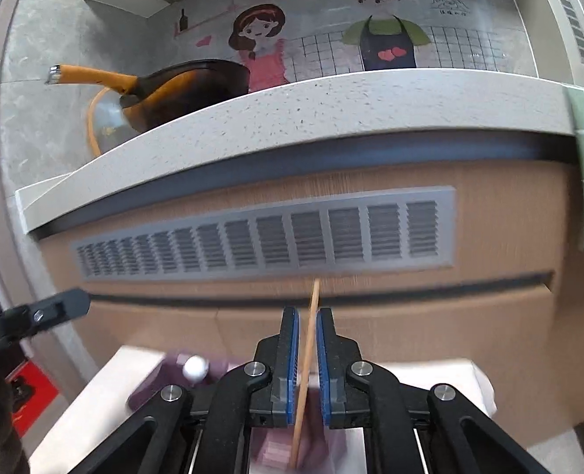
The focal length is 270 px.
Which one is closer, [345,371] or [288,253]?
[345,371]

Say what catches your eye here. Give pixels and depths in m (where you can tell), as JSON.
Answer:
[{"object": "orange handle", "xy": [95, 77]}, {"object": "purple box", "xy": [149, 392]}, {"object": "thin wooden chopstick", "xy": [308, 365]}, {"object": "pale countertop", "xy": [308, 101], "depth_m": 0.205}, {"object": "spoon", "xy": [194, 368], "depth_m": 0.227}, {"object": "grey vent grille", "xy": [273, 238], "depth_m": 0.282}]

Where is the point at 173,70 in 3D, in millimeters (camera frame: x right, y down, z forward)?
(-222, -310, 400)

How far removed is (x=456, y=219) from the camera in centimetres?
22.8

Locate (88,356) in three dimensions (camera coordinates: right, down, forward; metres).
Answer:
(-0.559, 0.314, 0.530)

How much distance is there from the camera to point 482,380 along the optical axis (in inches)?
10.18

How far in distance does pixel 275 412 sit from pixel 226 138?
22.5cm

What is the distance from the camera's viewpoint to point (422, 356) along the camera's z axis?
0.943 ft

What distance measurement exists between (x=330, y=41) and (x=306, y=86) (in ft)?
2.160

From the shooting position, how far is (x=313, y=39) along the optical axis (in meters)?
0.667

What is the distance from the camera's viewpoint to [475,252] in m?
0.232

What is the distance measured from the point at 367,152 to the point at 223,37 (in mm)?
832

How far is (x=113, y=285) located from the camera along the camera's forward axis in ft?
1.266

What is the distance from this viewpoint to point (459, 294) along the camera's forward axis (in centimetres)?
25.9

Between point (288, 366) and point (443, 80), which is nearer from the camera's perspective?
point (288, 366)

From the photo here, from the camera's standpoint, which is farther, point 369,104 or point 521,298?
point 521,298

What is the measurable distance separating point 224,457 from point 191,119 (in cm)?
26.4

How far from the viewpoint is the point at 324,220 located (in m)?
0.262
